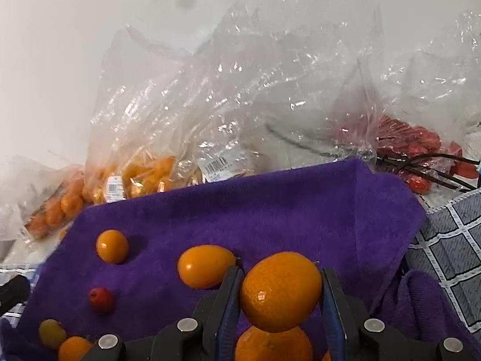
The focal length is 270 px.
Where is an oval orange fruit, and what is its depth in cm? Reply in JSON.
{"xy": [206, 266], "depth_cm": 18.1}
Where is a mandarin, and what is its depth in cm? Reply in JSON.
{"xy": [280, 292], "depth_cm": 9.6}
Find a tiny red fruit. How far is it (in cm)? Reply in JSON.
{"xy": [101, 299], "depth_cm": 17.7}
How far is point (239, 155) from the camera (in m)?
0.257
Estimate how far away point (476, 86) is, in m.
0.244
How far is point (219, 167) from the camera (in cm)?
27.0
